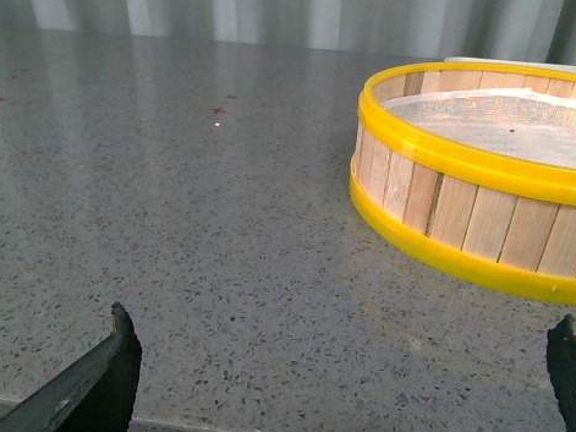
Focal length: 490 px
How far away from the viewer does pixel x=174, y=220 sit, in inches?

approx. 11.3 inches

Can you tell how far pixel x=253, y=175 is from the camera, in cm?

approx. 35.0 centimetres

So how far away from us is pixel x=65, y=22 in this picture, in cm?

approx. 79.9 centimetres

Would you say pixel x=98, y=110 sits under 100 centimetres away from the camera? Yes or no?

yes

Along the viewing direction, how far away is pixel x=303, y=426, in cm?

approx. 16.6 centimetres

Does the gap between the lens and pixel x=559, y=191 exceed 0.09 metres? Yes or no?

yes

